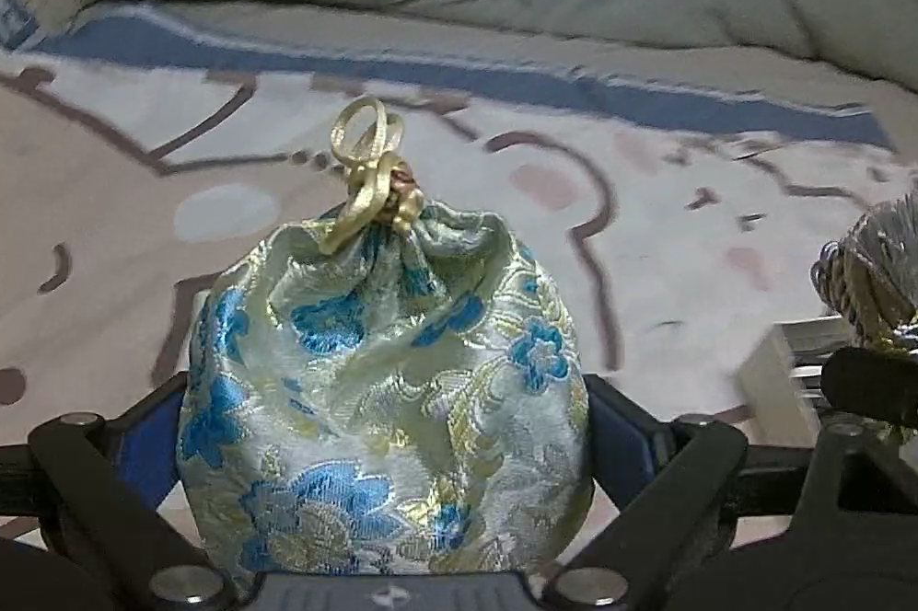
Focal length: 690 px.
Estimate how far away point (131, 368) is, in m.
0.336
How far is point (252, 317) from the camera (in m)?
0.129
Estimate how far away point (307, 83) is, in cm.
50.4
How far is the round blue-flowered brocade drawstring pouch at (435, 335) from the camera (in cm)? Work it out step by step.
Actual span ≈ 7.4 cm
Edge pixels: (188, 337), (574, 334)
Span in pixels = √((574 - 188)² + (337 - 334)²) = 386 px
Depth = focal length · actual span / span in pixels = 690 · 7.4 / 386 = 13.2 cm
